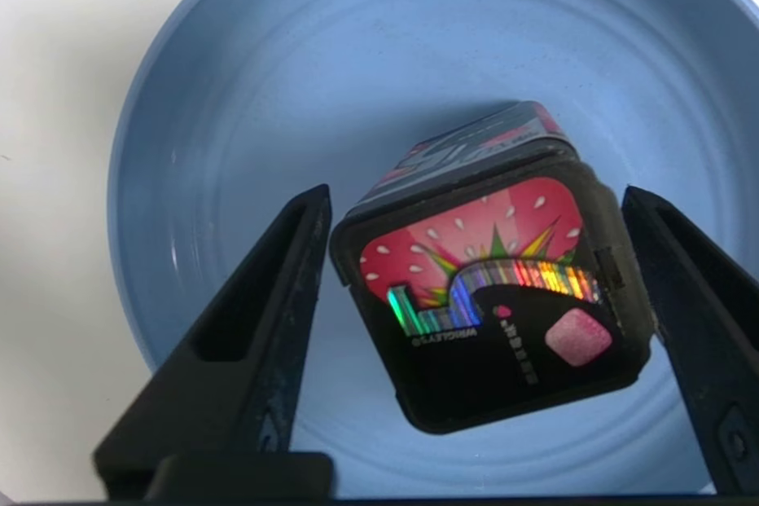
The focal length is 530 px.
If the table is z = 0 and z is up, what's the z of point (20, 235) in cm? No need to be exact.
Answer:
About 0 centimetres.
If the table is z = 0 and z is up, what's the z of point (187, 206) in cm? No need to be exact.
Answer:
About 2 centimetres.
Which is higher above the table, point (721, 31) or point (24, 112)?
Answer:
Point (721, 31).
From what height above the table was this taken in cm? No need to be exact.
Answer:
About 17 centimetres.
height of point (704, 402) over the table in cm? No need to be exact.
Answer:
About 9 centimetres.
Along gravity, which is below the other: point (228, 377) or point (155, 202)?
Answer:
Point (155, 202).
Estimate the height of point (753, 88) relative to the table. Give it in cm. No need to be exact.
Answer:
About 2 centimetres.
